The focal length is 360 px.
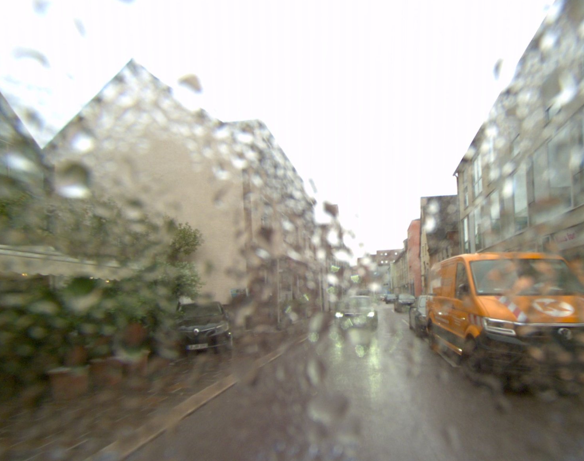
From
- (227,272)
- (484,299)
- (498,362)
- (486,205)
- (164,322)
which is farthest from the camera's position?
(486,205)

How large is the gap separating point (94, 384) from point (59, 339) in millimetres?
1173

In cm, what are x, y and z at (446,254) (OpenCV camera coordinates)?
(1346, 209, 3020)

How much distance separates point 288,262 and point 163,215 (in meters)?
6.38

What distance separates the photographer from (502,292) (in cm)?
673

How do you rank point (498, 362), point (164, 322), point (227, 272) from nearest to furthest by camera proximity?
point (498, 362) < point (164, 322) < point (227, 272)

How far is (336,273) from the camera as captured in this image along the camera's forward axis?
128 ft

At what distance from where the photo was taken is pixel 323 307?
107 ft

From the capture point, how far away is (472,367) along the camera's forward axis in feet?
17.3

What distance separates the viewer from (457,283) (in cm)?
681

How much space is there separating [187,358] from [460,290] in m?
6.70

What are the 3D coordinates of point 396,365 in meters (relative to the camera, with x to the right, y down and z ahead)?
(2.39, 3.04, 7.59)

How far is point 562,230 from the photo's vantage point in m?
10.5

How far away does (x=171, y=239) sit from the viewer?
1377cm

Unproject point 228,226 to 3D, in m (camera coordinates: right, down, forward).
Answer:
(-2.37, -0.05, 14.52)

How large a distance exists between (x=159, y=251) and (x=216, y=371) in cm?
672

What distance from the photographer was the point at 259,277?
47.5 feet

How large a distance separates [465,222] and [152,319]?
73.8 feet

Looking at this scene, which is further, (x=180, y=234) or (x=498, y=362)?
(x=180, y=234)

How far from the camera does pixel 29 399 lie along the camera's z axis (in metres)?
6.34

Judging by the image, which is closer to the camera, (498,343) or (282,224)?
(498,343)

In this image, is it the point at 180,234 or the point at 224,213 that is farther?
the point at 224,213

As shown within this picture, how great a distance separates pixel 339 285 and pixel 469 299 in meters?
34.5
